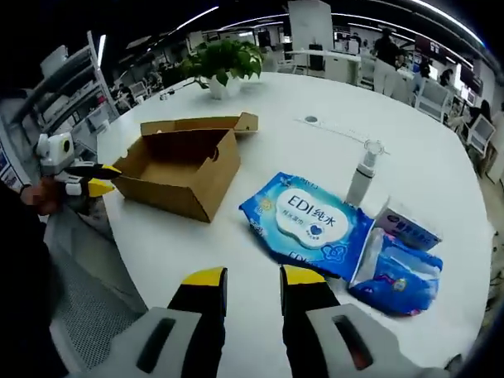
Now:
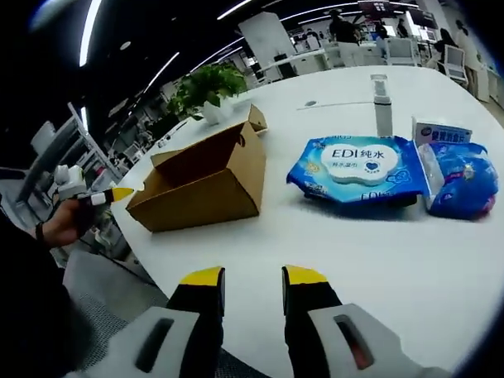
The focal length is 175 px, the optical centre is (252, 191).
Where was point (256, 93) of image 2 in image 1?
[271, 78]
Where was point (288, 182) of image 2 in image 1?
[240, 209]
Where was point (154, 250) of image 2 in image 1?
[124, 216]
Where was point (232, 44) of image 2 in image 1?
[274, 16]
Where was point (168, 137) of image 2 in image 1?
[171, 92]
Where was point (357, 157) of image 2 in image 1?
[308, 214]
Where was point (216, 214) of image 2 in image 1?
[177, 209]
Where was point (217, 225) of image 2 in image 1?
[176, 216]
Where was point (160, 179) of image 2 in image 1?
[144, 149]
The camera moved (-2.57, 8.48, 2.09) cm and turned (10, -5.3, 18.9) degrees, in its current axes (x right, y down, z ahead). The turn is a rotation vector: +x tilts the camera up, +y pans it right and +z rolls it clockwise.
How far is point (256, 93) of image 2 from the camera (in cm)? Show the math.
Same point in image 1: (271, 78)
Lens distortion: too large to triangulate
Estimated depth ≈ 94.2 cm
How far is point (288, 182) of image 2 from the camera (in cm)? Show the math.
Same point in image 1: (240, 209)
Lens distortion: small
Corrected for the turn = (240, 209) rotated by (-10, 5.3, -18.9) degrees = (268, 241)
Disparity in y = 241 − 182 = 59 px
Pixels from centre = 241 − 191 = 50 px
Depth = (focal length × move down − pixels from centre × move ahead) ÷ disparity = (175 × 8.48 − 50 × 2.09) ÷ 59 = (1484 − 104.5) ÷ 59 = 1379.5 ÷ 59 = 23.4 cm
